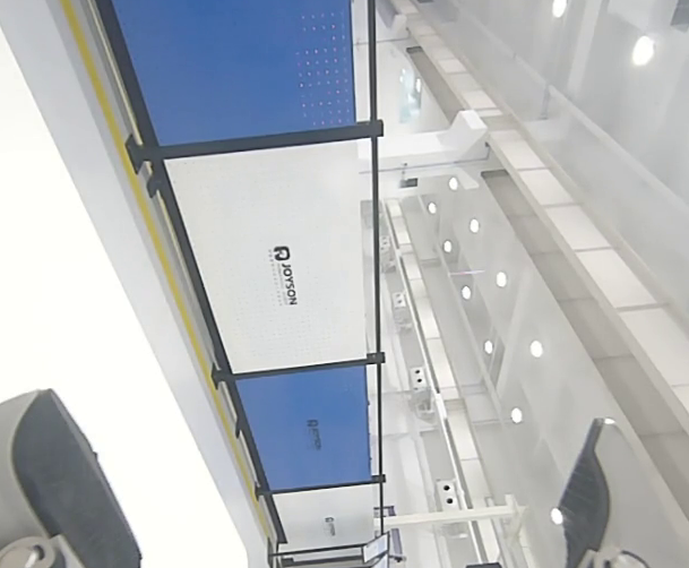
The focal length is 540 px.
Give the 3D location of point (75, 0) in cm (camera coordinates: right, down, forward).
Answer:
(-96.0, -99.2, 203.0)

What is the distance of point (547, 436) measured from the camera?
4531mm

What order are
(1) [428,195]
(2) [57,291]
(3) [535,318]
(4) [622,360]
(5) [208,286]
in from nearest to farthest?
1. (2) [57,291]
2. (5) [208,286]
3. (4) [622,360]
4. (3) [535,318]
5. (1) [428,195]

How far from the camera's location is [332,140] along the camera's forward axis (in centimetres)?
224.9

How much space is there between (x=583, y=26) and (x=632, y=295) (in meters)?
2.161

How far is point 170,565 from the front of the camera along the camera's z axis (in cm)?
55.1

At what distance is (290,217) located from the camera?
93.95 inches

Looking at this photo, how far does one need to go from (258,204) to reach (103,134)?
25.40 inches

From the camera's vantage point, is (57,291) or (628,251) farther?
(628,251)

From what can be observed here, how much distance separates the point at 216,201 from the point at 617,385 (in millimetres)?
3293

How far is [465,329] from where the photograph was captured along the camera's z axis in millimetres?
6062

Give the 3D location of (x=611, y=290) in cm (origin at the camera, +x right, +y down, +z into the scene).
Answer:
(199.7, 5.8, 400.1)

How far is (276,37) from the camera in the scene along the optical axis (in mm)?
2155

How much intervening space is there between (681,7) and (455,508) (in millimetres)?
4237

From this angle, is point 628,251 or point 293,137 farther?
point 628,251

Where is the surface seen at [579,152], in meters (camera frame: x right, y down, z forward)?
(1.974, -1.074, 4.711)

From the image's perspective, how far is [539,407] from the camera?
4658mm

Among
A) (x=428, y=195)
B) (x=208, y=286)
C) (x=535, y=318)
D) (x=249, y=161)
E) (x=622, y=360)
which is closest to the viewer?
(x=249, y=161)

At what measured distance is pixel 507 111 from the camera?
5.860 m

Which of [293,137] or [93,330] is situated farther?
[293,137]

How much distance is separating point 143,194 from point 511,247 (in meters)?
4.059

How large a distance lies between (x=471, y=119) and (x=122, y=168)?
170.47 inches

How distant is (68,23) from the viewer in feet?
6.399
